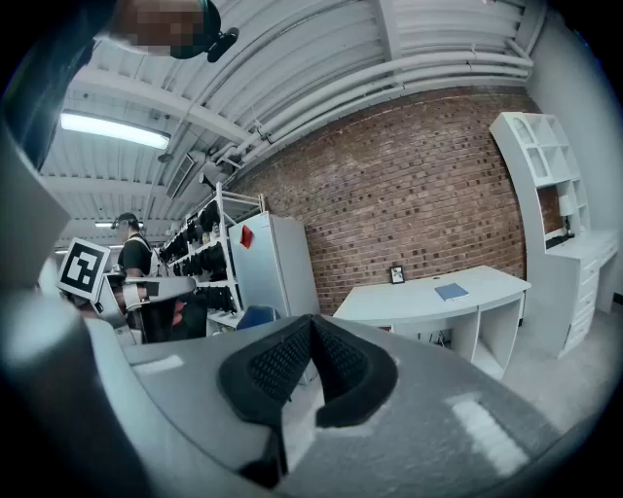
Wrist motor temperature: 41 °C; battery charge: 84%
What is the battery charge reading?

84%

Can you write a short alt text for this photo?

A gripper's wide-angle view of a workspace with a brick wall, white furniture and a person in the background.

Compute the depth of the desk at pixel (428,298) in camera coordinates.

0.709 m.

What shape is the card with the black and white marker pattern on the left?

Roughly square

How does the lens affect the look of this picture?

The wide fisheye lens bends straight lines and leaves the corners dark.

